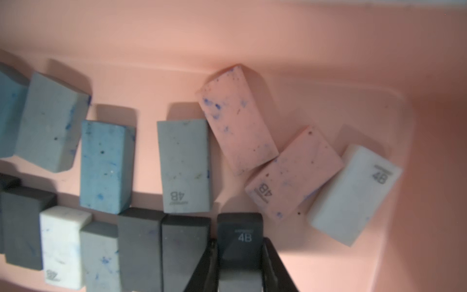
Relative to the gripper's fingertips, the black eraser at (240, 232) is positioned two millimetres right, seventeen millimetres up and six millimetres back.
